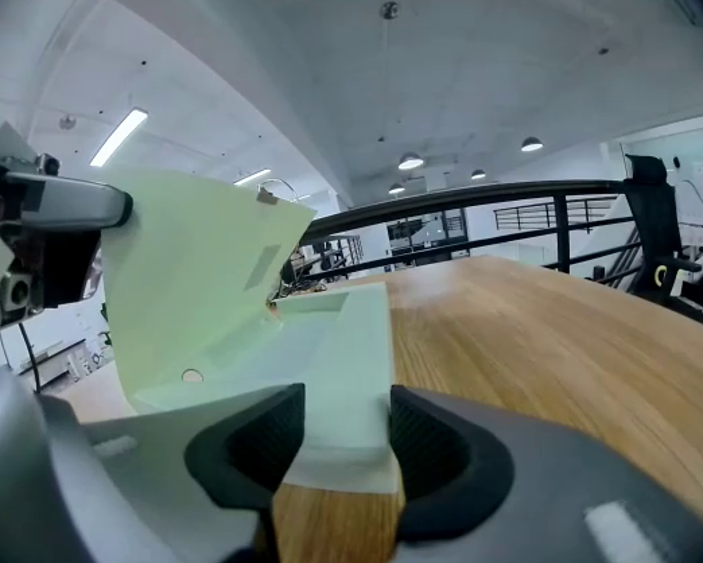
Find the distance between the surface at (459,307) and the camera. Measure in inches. 13.2
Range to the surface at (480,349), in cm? 21.3
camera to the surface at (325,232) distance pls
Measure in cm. 86.5
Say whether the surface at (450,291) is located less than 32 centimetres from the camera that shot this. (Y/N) N
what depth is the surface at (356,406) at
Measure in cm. 10.8
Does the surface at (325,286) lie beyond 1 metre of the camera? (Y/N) N
